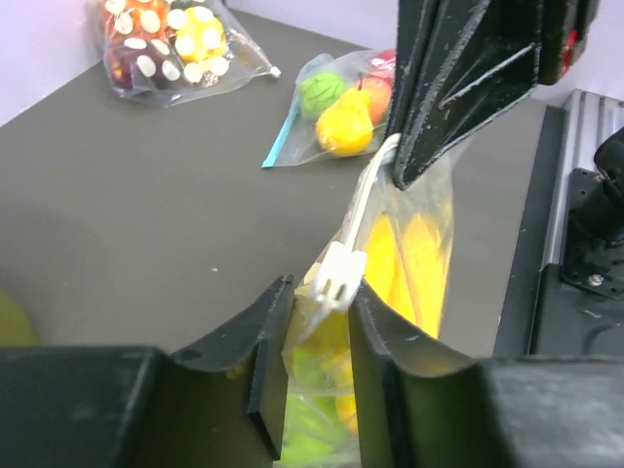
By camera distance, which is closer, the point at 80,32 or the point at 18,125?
the point at 18,125

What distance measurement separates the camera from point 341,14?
71.5 centimetres

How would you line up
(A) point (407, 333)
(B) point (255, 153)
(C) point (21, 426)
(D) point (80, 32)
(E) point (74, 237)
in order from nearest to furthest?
(C) point (21, 426) < (A) point (407, 333) < (E) point (74, 237) < (B) point (255, 153) < (D) point (80, 32)

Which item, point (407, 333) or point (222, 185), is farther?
point (222, 185)

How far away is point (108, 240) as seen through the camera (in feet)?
1.43

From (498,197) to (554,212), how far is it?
0.07m

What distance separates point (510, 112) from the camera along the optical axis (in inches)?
24.02

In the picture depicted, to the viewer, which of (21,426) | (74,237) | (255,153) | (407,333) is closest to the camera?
(21,426)

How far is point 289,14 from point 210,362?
83.5cm

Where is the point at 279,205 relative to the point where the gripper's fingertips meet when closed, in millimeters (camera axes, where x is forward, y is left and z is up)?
(328, 48, 56)

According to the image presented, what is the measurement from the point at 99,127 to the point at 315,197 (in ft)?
1.09

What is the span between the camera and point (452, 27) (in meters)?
0.14

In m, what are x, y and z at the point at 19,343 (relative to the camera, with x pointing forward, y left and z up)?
(0.323, 0.256, -0.094)

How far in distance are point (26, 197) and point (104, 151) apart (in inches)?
4.28

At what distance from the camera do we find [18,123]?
1.767 feet

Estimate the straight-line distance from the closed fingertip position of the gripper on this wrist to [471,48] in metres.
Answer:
0.11

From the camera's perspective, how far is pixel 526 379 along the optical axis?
0.03 m

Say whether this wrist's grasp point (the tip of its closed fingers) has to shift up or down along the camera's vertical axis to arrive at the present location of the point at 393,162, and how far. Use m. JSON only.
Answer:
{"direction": "up", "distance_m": 0.050}

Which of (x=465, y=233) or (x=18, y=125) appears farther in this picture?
(x=18, y=125)

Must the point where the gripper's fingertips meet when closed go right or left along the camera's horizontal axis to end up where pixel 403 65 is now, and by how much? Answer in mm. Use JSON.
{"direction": "right", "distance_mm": 35}

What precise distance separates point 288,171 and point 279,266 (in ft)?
0.48

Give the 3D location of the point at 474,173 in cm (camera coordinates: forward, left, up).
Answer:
(52.8, -21.9, 8.6)

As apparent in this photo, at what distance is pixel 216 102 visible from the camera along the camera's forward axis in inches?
22.99

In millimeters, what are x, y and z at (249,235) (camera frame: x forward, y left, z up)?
(450, 80, -1)

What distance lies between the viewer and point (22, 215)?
449 millimetres

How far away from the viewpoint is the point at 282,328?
0.11 m

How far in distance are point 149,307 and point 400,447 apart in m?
0.38
